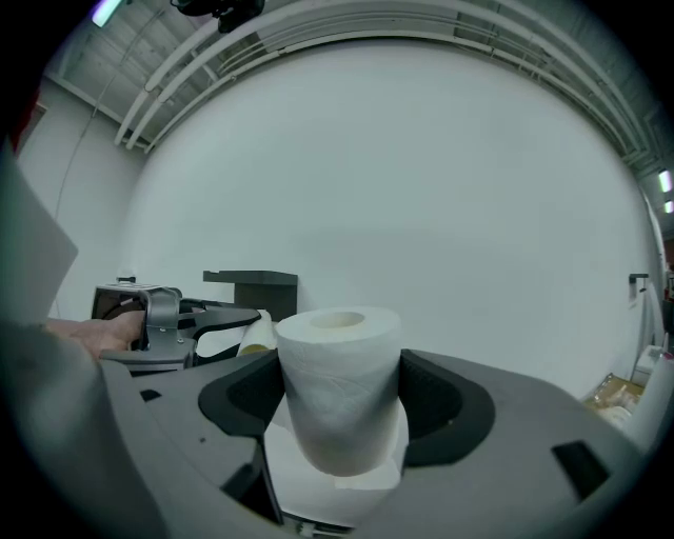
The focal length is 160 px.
Operator: Locate a full new white roll with one point. Return JSON.
Robot: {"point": [340, 384]}
